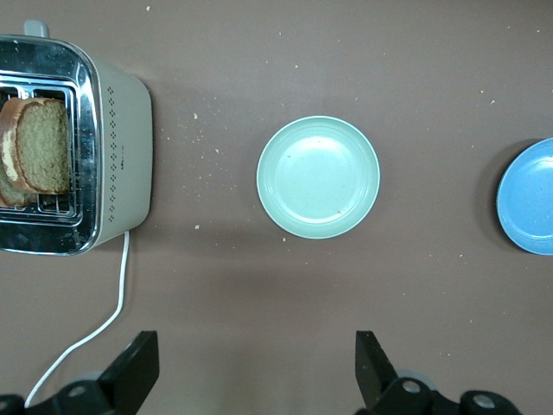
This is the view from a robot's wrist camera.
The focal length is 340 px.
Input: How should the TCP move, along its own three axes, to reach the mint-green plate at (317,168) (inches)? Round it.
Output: right by 3 inches / up by 4 inches / forward by 16 inches
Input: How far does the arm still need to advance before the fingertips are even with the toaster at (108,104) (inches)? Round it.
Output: 10 inches
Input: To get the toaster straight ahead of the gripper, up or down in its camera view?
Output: up
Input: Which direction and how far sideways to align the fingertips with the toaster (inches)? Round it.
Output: left by 8 inches
